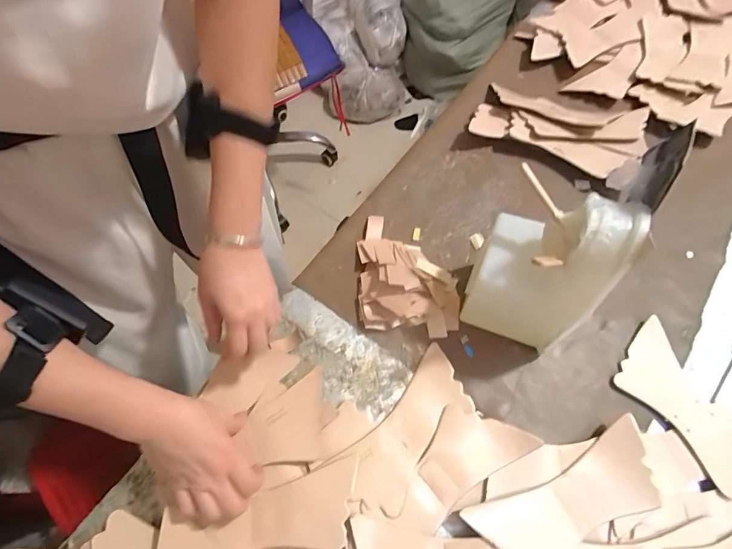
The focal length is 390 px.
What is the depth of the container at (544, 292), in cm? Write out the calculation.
Edges: (592, 194), (517, 342)
Real size ≈ 18.4 cm
Size in the image = √((592 − 517)² + (342 − 194)²) = 166 px
Depth = focal length × real size / size in the image = 390 × 18.4 / 166 = 43.2 cm
